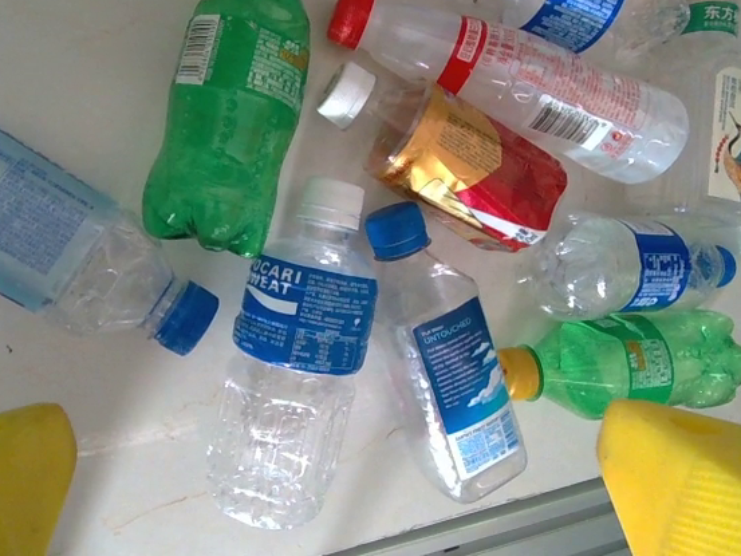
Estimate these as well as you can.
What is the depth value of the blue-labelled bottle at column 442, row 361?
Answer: Its depth is about 10 in.
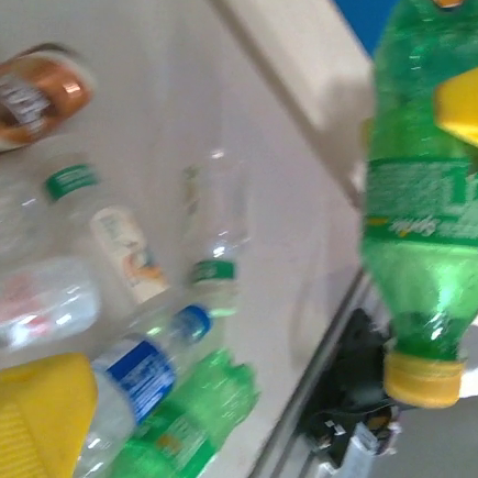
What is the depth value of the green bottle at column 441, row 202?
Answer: Its depth is about 6 in.
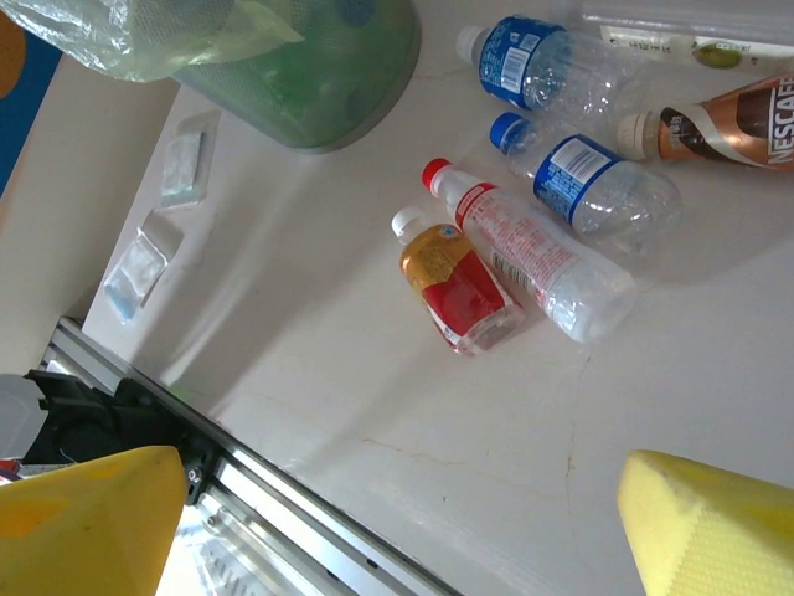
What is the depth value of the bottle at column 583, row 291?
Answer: Its depth is about 12 in.
